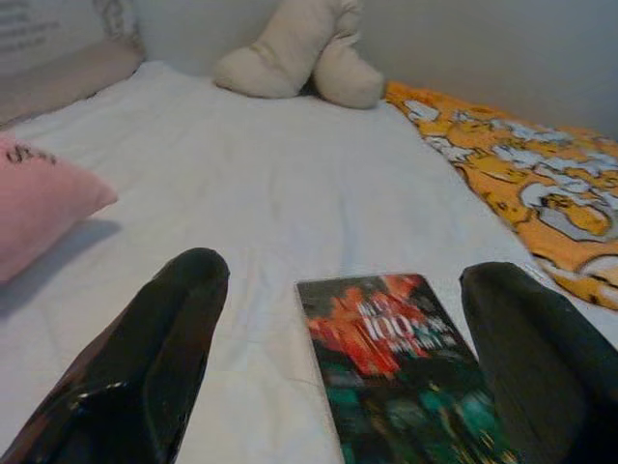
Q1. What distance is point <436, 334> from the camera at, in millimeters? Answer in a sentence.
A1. It's about 377 millimeters away.

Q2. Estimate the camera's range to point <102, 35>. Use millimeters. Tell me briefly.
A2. Close to 947 millimeters.

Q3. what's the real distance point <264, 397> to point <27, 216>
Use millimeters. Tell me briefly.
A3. Around 239 millimeters.

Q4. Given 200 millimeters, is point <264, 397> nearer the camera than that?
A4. Nope

